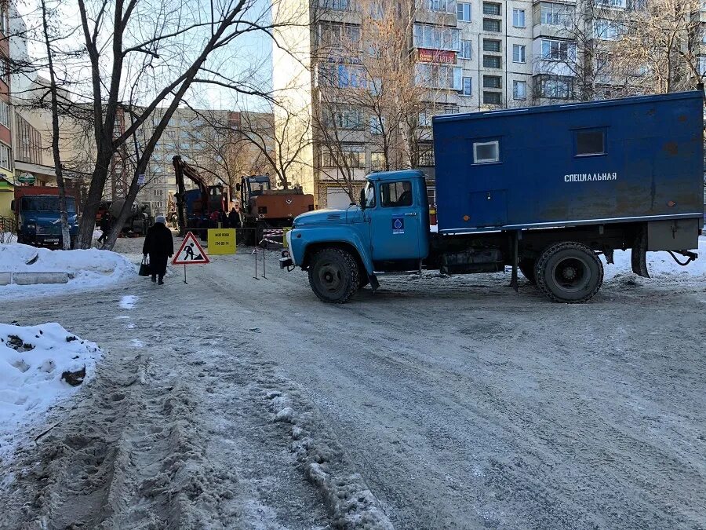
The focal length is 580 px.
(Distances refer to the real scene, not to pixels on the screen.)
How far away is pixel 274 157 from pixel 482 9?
81.8 ft

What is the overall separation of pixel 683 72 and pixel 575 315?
16.1 m

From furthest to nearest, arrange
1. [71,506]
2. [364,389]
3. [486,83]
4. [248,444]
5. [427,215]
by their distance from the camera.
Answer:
1. [486,83]
2. [427,215]
3. [364,389]
4. [248,444]
5. [71,506]

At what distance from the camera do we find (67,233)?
2044 centimetres

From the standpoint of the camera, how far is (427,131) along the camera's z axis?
33812 millimetres

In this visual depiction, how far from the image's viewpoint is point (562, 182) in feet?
34.9

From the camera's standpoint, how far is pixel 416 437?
4477 millimetres

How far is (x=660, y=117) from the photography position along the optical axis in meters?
10.2

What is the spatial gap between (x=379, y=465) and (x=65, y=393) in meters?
3.22

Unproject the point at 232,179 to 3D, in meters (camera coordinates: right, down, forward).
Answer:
(-11.43, -8.11, 55.16)

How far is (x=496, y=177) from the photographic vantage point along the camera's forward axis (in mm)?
10844

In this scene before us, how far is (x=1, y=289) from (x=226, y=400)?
10.7 meters

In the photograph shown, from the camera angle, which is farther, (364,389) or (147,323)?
(147,323)

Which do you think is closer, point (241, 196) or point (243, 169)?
point (241, 196)

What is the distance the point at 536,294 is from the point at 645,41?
13224 millimetres

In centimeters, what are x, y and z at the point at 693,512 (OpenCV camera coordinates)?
(197, 143, 336)

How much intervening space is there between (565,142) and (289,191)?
19112 mm

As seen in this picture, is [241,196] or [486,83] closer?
[241,196]

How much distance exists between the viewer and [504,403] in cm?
528

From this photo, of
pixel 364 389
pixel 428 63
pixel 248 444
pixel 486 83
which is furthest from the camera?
pixel 486 83

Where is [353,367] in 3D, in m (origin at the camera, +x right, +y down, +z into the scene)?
(0.00, 1.16, 6.60)

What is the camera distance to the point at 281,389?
562 cm

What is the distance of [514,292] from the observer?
12047 mm
